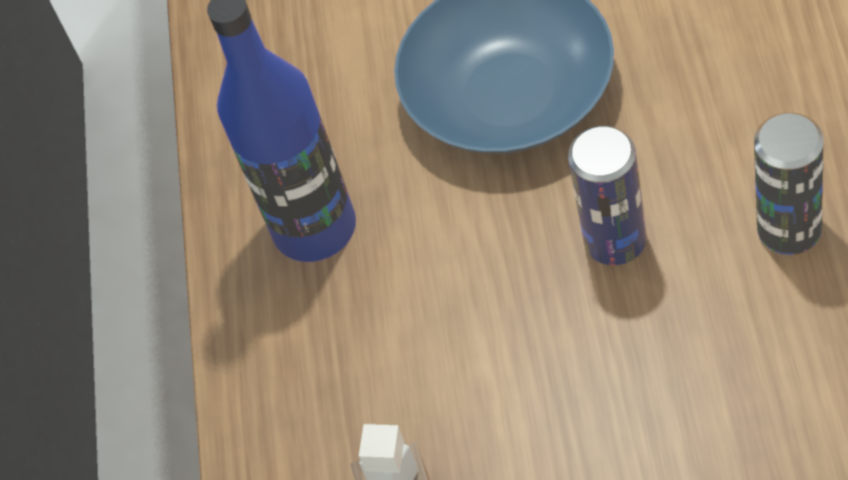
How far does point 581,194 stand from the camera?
1.497 m

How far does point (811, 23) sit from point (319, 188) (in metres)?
0.471

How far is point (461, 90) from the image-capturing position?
169.5cm

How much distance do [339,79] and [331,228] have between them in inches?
7.46

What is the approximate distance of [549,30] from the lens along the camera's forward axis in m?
1.703

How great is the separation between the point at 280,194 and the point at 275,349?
138 mm

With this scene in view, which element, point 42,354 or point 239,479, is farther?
point 42,354

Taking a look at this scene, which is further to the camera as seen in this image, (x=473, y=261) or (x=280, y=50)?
(x=280, y=50)

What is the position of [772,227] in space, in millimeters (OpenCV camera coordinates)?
(281, -10, 1523)

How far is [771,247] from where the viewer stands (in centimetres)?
155.0

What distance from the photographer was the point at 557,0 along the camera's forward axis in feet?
5.559

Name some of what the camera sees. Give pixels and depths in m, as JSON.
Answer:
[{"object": "bowl", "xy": [503, 70], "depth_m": 1.700}, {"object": "block", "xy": [381, 448], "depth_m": 1.382}]

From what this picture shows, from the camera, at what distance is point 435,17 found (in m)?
1.703

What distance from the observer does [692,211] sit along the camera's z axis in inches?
62.68

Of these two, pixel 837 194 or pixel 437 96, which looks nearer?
pixel 837 194

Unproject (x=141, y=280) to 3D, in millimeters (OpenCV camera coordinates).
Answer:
(-358, 51, 2392)

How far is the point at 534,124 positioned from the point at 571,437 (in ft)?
1.004

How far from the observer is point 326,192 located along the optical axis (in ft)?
5.131
